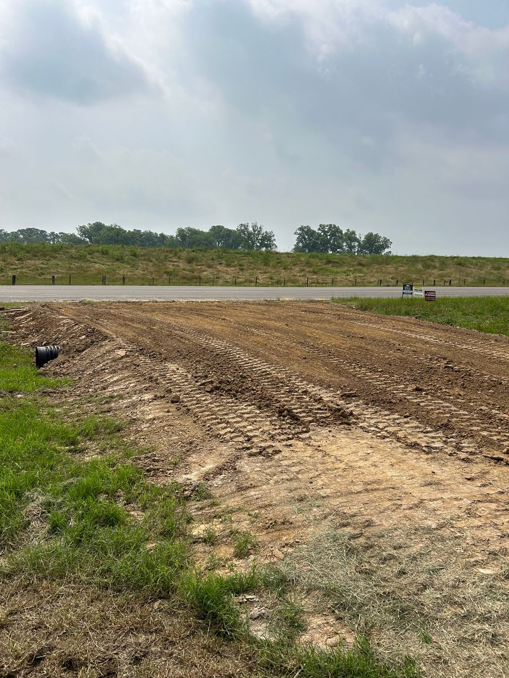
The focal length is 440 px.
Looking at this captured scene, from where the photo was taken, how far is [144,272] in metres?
44.7

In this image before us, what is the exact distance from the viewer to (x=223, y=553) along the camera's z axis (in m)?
3.46

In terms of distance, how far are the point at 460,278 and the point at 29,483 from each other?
53309mm

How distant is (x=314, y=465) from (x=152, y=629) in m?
2.40

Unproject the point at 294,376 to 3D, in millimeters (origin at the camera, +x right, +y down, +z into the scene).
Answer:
(723, 672, 7941)

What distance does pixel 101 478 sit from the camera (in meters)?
4.54

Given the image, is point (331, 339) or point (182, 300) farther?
point (182, 300)

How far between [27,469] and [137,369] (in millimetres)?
3901

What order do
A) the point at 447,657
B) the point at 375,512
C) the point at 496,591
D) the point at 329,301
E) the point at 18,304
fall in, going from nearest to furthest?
the point at 447,657
the point at 496,591
the point at 375,512
the point at 18,304
the point at 329,301

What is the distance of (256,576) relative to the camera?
3.15 metres

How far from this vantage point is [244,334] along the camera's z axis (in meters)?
11.7

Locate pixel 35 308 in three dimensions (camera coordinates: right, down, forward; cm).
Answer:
(-822, -116, 1672)

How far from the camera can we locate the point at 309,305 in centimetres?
2070

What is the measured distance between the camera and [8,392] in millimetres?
7574

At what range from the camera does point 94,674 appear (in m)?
2.47

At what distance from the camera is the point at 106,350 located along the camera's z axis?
1005cm

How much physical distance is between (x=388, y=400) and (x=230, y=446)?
9.20 ft

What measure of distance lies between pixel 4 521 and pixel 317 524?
2681mm

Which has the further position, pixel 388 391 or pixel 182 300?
pixel 182 300

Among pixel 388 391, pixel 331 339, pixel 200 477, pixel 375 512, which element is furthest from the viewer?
pixel 331 339

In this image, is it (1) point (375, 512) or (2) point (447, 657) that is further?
(1) point (375, 512)

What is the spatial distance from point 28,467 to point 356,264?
53.9 meters

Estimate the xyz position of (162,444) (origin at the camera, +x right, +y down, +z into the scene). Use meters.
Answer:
(-1.12, 1.28, 5.41)
